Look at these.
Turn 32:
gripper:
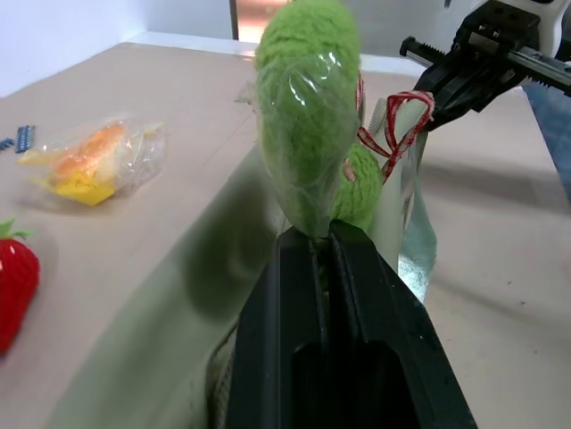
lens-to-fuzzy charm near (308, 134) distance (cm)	6.8
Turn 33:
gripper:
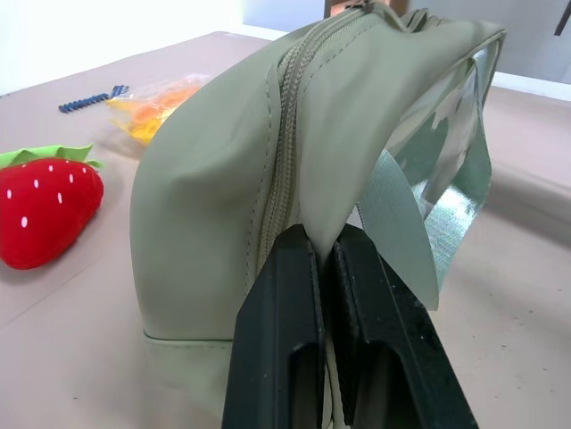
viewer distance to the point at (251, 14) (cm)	88.0
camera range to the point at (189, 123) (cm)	10.6
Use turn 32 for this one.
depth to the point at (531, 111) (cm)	50.6
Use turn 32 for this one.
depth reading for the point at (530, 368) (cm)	22.9
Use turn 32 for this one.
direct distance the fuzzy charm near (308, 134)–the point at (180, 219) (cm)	29.0
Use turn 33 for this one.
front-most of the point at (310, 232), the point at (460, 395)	point at (460, 395)
